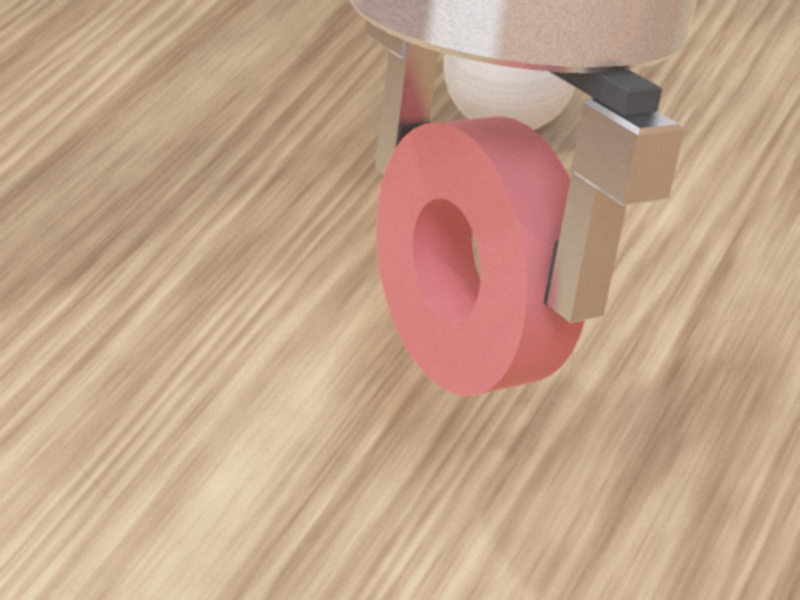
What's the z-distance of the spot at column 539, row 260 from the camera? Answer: 33.7 centimeters or so.
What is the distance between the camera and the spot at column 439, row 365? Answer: 37.5 centimeters from the camera.
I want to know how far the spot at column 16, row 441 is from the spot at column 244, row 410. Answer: Estimated: 7.7 centimeters.
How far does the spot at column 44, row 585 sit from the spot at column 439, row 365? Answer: Best guess: 15.3 centimeters.
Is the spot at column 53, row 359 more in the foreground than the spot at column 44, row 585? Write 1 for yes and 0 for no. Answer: 0
